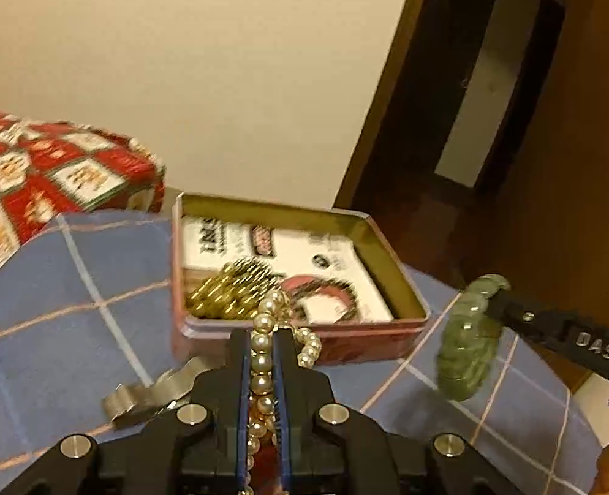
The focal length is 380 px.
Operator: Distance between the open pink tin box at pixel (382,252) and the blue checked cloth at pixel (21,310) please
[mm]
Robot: 318
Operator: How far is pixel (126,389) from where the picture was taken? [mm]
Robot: 188
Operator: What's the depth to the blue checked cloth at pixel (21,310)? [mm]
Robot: 204
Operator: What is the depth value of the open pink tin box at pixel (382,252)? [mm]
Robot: 366
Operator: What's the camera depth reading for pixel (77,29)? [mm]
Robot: 1079
